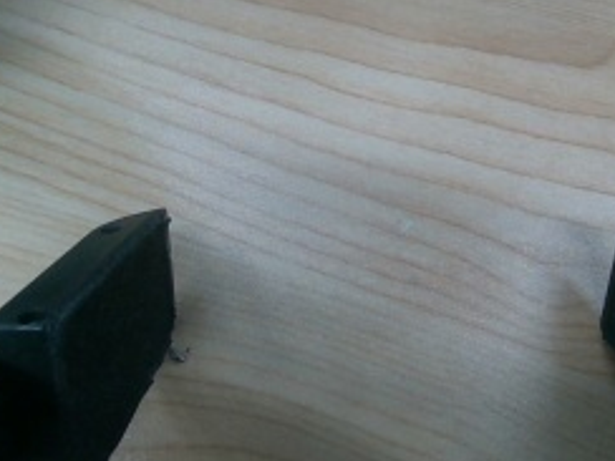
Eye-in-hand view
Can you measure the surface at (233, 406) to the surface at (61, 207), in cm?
5.6 cm

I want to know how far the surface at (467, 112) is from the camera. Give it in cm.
12.3 cm

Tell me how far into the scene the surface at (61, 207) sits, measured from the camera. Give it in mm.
117 mm

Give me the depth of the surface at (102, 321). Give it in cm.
6.9 cm

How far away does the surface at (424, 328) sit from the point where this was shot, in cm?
10.1 cm

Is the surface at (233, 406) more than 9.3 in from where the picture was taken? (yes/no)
No

